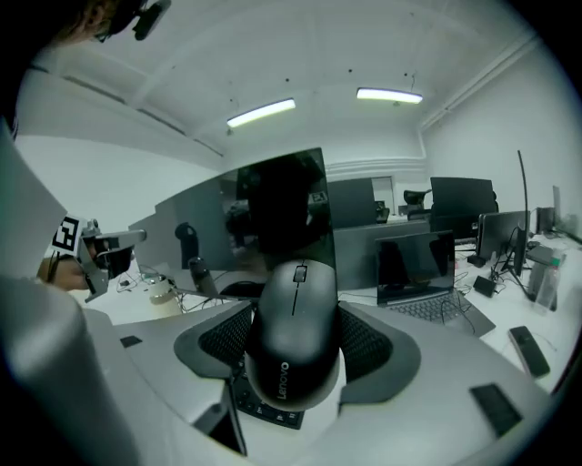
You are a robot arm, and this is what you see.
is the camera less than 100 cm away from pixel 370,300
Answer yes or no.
Yes
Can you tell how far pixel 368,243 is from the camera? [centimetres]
49.8 cm
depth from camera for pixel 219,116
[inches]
85.5 in
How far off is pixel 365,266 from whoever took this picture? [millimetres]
516 mm
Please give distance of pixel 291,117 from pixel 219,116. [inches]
63.3 in
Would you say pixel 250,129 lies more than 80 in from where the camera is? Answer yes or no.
Yes
